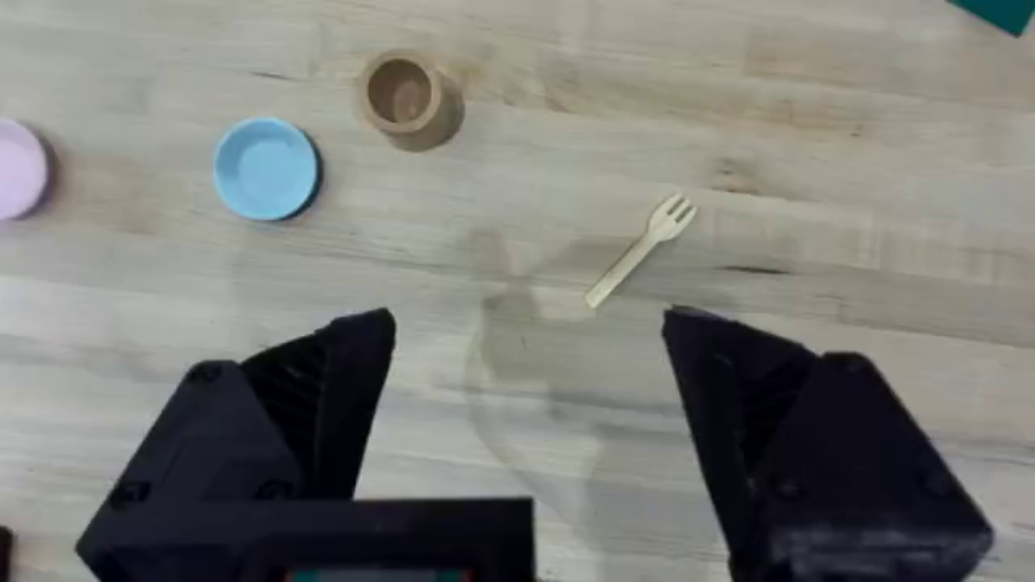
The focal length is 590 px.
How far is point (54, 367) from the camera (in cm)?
46.2
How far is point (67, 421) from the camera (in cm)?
46.2
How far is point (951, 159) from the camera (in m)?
0.460
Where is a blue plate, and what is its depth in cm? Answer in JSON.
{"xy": [266, 167], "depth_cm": 45.7}
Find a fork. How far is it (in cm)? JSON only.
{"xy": [641, 251], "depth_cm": 45.7}
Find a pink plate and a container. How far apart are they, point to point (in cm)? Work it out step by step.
Pink plate: at (16, 170), depth ≈ 45.3 cm
Container: at (401, 97), depth ≈ 43.3 cm
Gap across the image ≈ 30.3 cm
Depth gap = 45.3 - 43.3 = 2.0 cm
Straight-line distance = sqrt(gap across the image^2 + depth gap^2) = sqrt(30.3^2 + 2.0^2) = 30.4 cm
